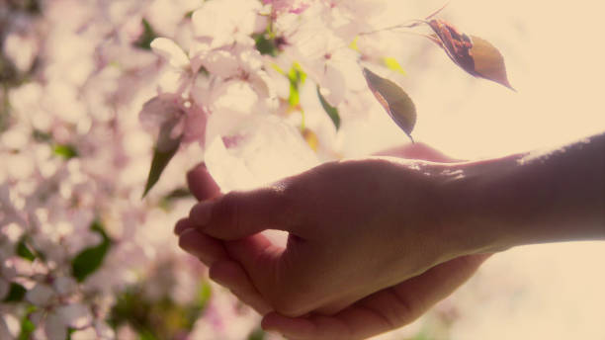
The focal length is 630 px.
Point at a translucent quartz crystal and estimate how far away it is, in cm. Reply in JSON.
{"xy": [253, 150], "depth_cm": 39.3}
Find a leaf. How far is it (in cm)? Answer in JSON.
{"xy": [471, 52], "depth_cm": 35.2}
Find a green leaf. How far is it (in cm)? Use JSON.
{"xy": [162, 154], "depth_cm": 38.9}
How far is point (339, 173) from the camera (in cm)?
35.0
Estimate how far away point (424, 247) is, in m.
0.34
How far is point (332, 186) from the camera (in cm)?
34.5
